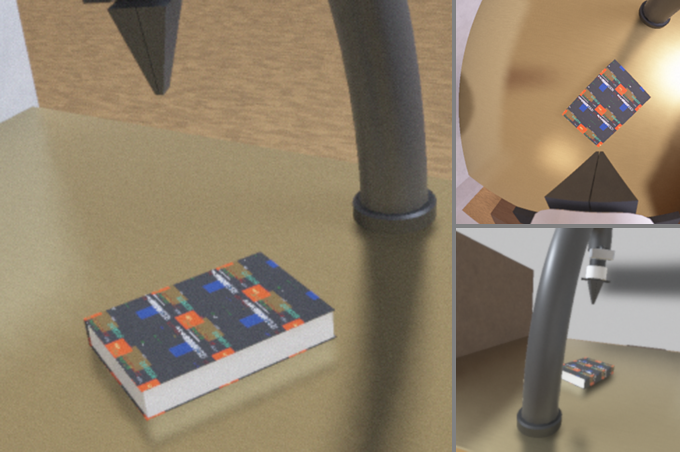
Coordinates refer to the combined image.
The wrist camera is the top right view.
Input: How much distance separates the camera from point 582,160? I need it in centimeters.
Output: around 41.3 cm
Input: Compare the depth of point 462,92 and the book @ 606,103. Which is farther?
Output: point 462,92
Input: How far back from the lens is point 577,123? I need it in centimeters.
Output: around 35.6 cm
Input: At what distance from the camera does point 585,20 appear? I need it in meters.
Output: around 0.320 m
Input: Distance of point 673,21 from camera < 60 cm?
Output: yes
